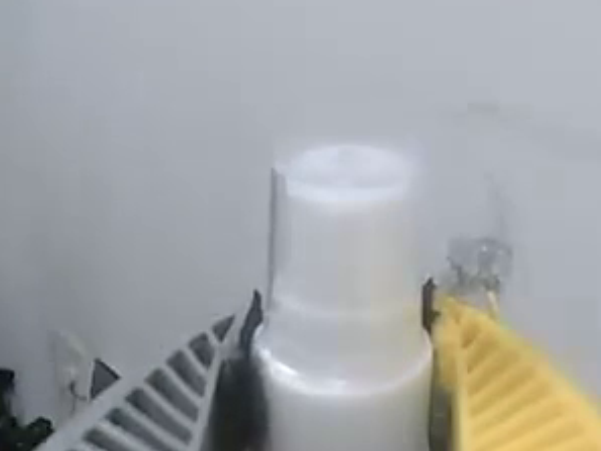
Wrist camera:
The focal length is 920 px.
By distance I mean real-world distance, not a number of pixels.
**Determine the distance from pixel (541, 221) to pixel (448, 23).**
15.4 cm

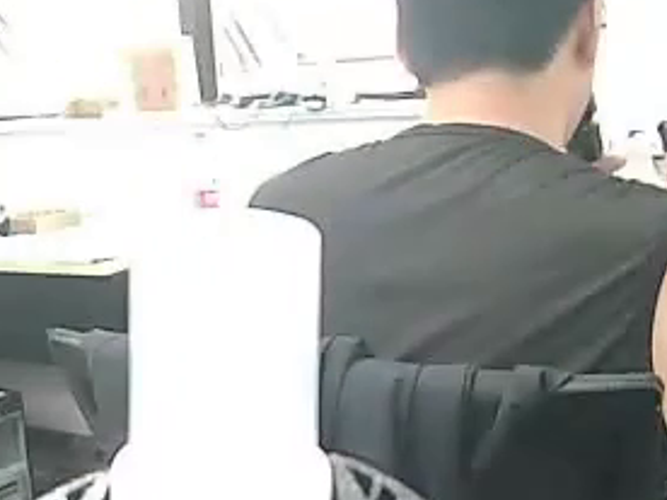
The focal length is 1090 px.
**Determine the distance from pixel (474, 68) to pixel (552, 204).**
12.7 cm

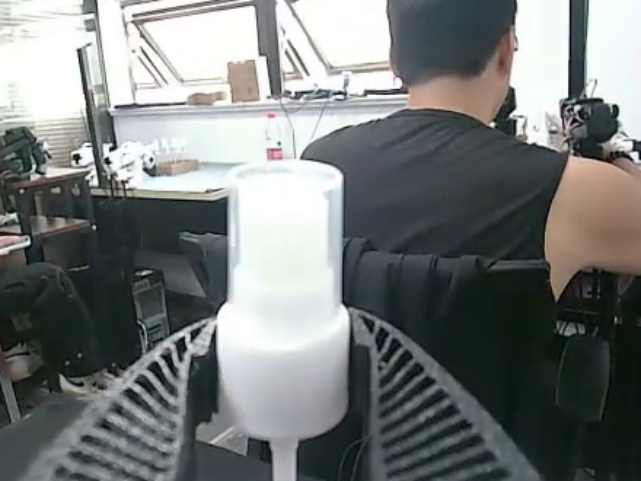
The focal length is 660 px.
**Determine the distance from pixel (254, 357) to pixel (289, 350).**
0.6 cm

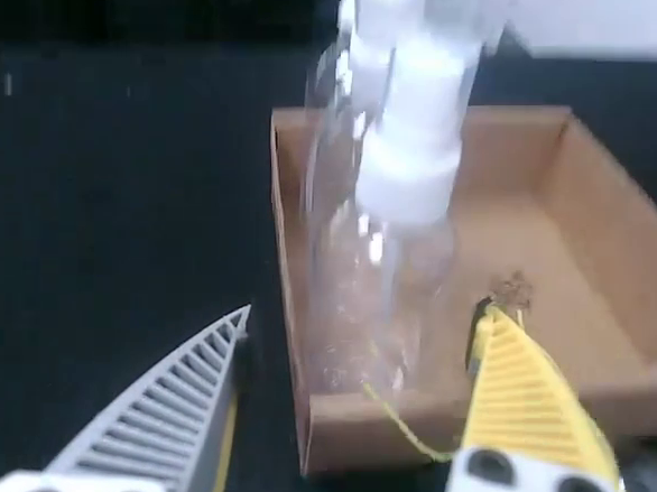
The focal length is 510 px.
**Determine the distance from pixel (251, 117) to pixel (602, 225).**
22.4 cm

